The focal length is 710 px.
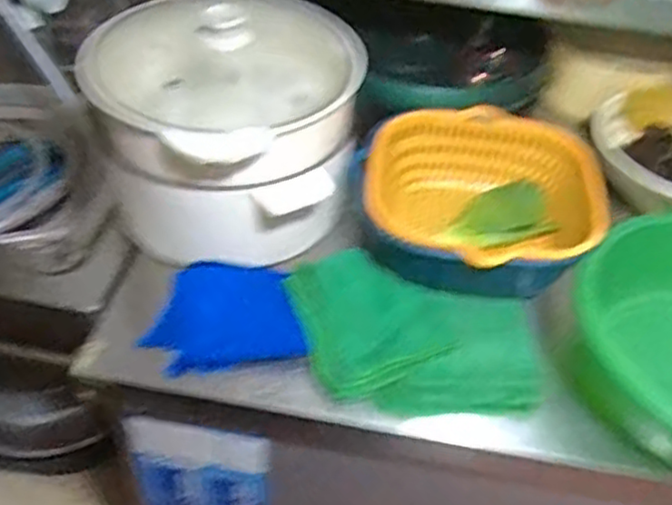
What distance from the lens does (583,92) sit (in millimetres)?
934

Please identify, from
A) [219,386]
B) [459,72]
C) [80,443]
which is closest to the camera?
[219,386]

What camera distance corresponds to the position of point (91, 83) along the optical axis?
687 mm

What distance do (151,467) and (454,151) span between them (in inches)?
19.01

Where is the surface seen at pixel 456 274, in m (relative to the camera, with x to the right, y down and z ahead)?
(0.114, 0.021, 0.673)

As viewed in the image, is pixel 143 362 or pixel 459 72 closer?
pixel 143 362

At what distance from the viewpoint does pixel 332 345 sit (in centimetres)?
66.7

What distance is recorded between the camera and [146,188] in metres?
0.667

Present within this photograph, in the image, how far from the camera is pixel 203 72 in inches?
28.85

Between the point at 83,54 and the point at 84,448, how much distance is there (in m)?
0.843

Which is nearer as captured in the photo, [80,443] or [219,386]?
[219,386]

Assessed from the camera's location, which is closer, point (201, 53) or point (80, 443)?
point (201, 53)

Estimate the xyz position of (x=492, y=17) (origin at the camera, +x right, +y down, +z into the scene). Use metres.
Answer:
(0.189, -0.283, 0.857)

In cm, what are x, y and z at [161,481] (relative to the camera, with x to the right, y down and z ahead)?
(-19.1, 25.0, 77.5)

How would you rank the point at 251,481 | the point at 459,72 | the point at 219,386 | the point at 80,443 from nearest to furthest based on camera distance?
the point at 219,386 < the point at 251,481 < the point at 459,72 < the point at 80,443

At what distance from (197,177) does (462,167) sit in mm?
329

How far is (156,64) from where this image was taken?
0.701m

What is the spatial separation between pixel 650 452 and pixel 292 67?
51.3cm

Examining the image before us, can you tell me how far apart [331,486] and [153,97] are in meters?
0.434

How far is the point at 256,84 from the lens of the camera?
76.5 centimetres

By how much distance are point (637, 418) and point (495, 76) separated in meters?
0.449

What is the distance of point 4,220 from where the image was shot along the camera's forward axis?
942mm

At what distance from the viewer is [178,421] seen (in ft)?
2.321
